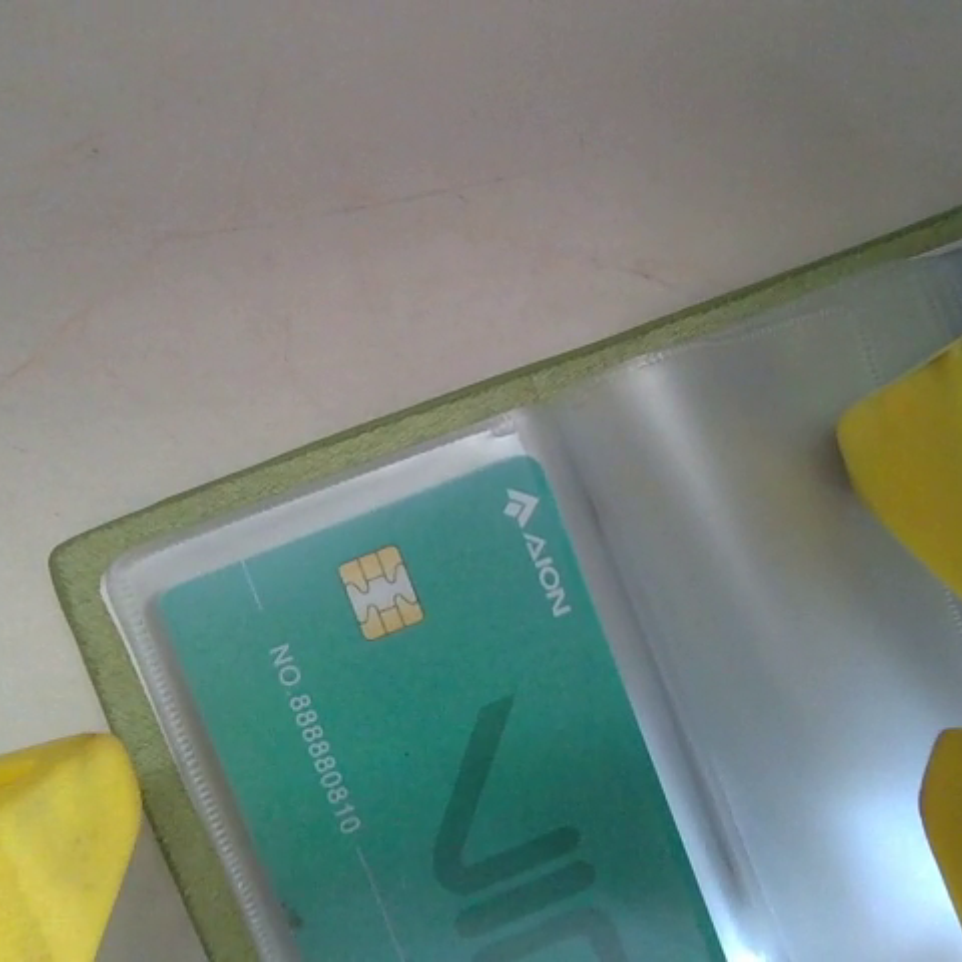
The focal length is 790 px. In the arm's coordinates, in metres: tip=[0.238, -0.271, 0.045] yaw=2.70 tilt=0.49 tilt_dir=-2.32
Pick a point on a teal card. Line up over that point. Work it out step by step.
Teal card: pixel (403, 680)
Spot straight below the gripper: (507, 729)
Gap right in the picture ≈ -0.015 m
Gap up in the picture ≈ 0.007 m
Picture right, in the arm's axes = (cos(yaw), sin(yaw)) = (cos(2.70), sin(2.70)) = (-0.904, 0.427)
Picture up, in the arm's axes = (-sin(yaw), cos(yaw)) = (-0.427, -0.904)
Move = gap right * picture right + gap up * picture up = -0.015 * (-0.904, 0.427) + 0.007 * (-0.427, -0.904) = (0.011, -0.013) m
Goal = tip + move = (0.238, -0.271) + (0.011, -0.013) = (0.249, -0.284) m
Distance to move = sqrt(0.011^2 + (-0.013)^2) = 0.017 m
Lined up before moving (within 0.02 m)? 0.017 < 0.02, so yes
